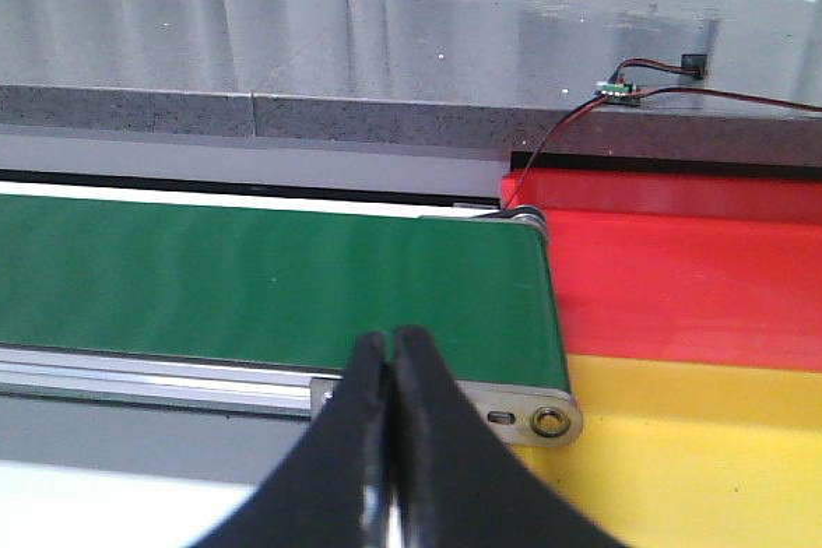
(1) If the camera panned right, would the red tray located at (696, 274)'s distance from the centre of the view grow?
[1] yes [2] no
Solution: 2
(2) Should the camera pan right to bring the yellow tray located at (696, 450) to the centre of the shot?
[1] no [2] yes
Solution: 2
